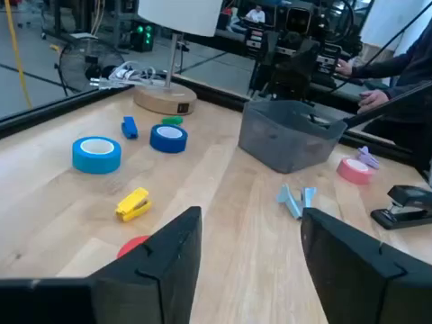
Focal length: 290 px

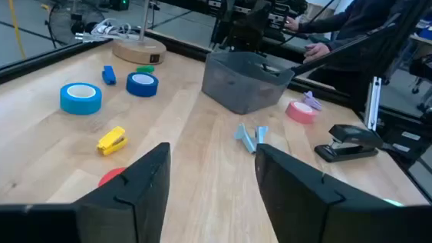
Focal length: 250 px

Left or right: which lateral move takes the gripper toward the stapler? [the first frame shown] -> right
